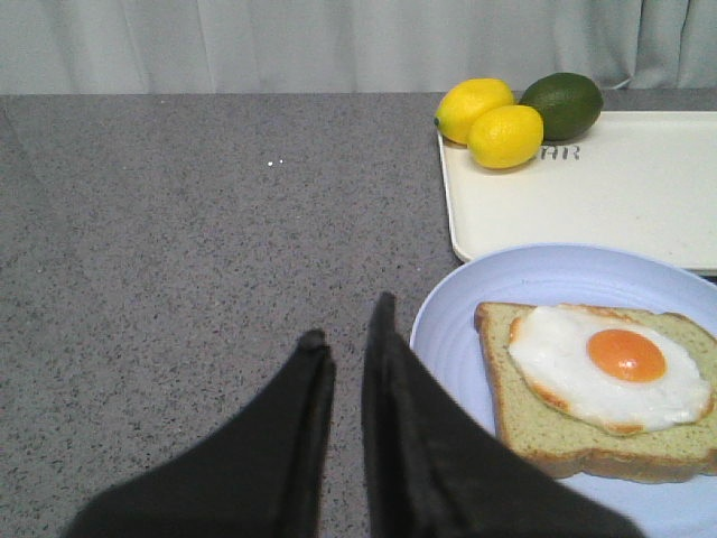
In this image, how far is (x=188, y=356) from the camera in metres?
0.367

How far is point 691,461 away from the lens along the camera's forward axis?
0.906 feet

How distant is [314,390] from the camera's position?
0.313 ft

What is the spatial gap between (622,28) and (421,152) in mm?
292

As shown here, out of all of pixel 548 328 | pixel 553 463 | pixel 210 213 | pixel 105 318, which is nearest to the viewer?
pixel 553 463

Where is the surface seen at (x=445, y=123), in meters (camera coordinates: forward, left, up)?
(0.564, -0.088, 0.123)

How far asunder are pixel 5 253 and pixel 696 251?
0.561m

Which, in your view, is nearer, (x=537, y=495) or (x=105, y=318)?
(x=537, y=495)

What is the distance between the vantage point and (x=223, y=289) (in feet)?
1.378

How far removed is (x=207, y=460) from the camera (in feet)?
0.226

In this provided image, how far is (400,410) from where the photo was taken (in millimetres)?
87

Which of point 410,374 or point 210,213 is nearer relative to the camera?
point 410,374

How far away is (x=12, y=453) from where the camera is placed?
31.5cm

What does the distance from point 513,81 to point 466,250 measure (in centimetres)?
35.2

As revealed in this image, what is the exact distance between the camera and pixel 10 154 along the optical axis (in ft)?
1.992

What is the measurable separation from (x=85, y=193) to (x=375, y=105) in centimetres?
34.1

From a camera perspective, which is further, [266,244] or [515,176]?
[515,176]

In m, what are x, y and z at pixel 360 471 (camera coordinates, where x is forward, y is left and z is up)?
(0.300, 0.000, -0.123)

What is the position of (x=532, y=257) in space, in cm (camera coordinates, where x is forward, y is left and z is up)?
(40.0, -12.6, -1.0)

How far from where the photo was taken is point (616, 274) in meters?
0.392

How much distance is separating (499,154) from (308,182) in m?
0.184

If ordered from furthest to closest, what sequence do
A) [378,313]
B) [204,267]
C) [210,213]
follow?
[210,213]
[204,267]
[378,313]

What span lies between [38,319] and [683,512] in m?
0.420
